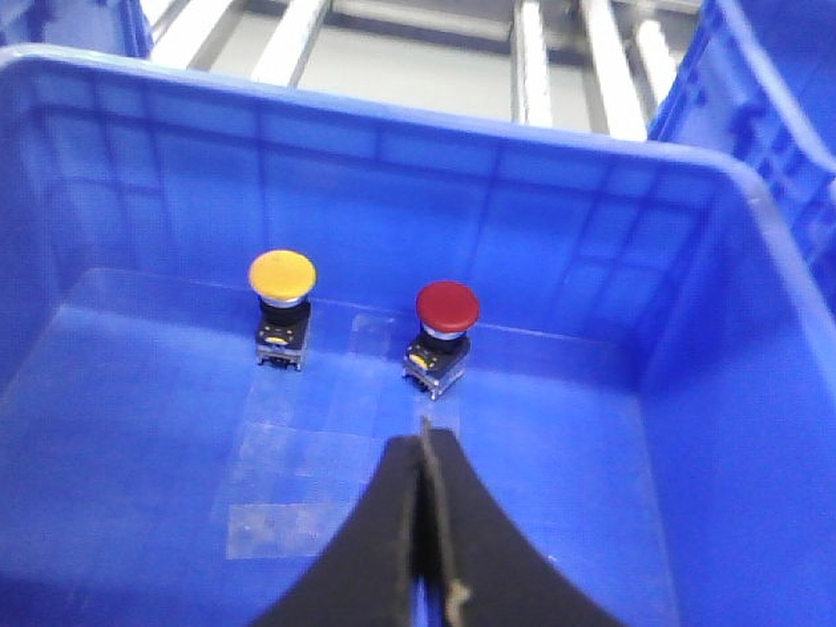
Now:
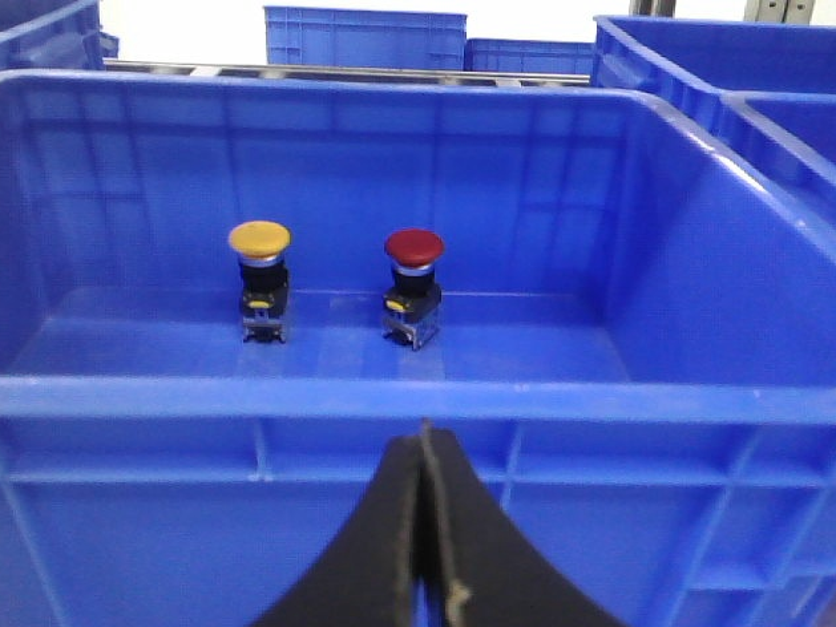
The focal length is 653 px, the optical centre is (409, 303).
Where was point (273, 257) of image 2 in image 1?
[295, 299]
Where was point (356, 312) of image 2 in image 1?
[378, 340]
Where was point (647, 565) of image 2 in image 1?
out of view
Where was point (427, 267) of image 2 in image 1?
[458, 333]
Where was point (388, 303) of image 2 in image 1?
[412, 357]
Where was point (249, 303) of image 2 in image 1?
[265, 338]
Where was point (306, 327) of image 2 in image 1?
[324, 352]
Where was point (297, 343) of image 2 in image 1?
[312, 373]
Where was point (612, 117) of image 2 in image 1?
[699, 187]
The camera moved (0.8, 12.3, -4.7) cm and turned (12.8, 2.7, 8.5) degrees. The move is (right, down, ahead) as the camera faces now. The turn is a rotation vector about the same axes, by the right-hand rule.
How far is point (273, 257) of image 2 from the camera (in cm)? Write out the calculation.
In image 1: (295, 299)
Lens distortion: small
Without the rotation = (295, 299) rotated by (-12.8, -2.7, -8.5) degrees = (271, 467)
Parallax in y = 467 - 257 = 210 px
Pixels from centre = 467 - 303 = 164 px
Depth = (focal length * move down - pixels from centre * move ahead) / parallax = (653 * 12.3 - 164 * (-4.7)) / 210 = (8031.9 - (-770.8)) / 210 = 8802.7 / 210 = 41.9 cm
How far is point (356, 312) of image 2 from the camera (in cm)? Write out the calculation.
In image 1: (378, 340)
Lens distortion: small
Without the rotation = (378, 340) rotated by (-12.8, -2.7, -8.5) degrees = (362, 497)
Parallax in y = 497 - 312 = 185 px
Pixels from centre = 497 - 303 = 194 px
Depth = (focal length * move down - pixels from centre * move ahead) / parallax = (653 * 12.3 - 194 * (-4.7)) / 185 = (8031.9 - (-911.8)) / 185 = 8943.7 / 185 = 48.3 cm
